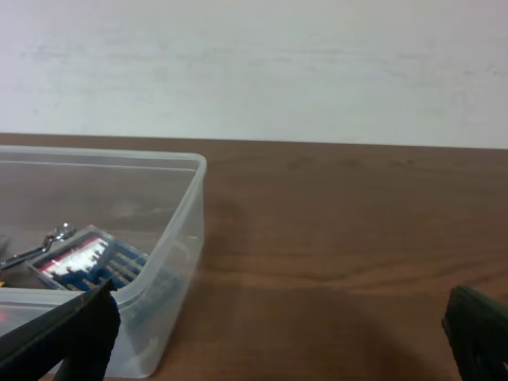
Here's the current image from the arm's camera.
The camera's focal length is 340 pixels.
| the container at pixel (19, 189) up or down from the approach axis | down |
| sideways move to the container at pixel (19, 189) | 10.8 inches left |
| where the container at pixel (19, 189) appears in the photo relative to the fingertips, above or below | above |
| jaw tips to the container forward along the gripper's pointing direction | 9.9 inches |
